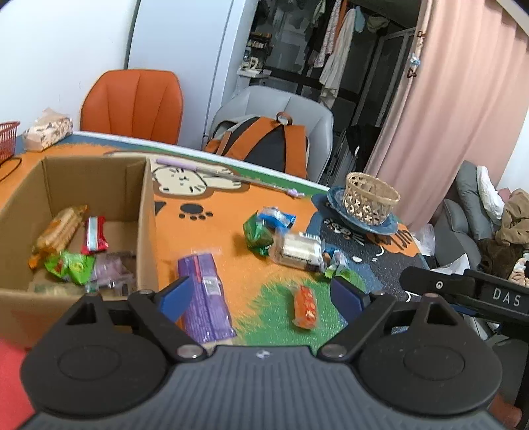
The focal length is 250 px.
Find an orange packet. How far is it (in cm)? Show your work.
Position in the image: (304, 306)
Edge pixels: (293, 307), (317, 306)
Size in the image = √((317 − 293)² + (307 − 306)²) = 24 px
Actual size ≈ 2.6 cm
Distance from the camera = focal length × actual size ÷ size in the image = 250 × 2.6 ÷ 24 = 27.1 cm
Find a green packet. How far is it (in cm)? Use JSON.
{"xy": [257, 234], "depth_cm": 30.7}
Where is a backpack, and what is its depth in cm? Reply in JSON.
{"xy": [264, 145], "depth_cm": 79.6}
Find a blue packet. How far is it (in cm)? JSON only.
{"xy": [276, 217], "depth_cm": 37.1}
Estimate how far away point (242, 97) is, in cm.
89.7
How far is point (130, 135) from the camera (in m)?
0.975
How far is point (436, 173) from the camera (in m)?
1.527
